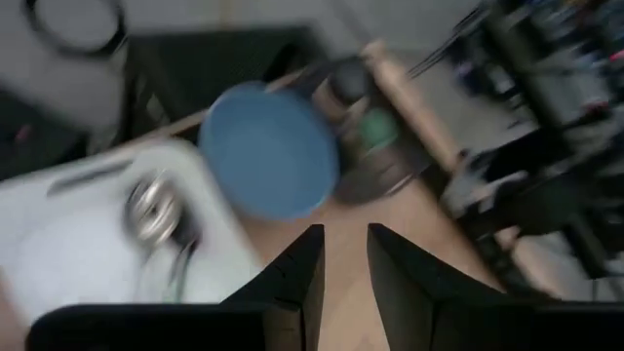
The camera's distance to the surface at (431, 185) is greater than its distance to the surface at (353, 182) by 0.159 metres.
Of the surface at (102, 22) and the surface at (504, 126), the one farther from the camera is the surface at (504, 126).
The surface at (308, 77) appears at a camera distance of 0.390 metres.
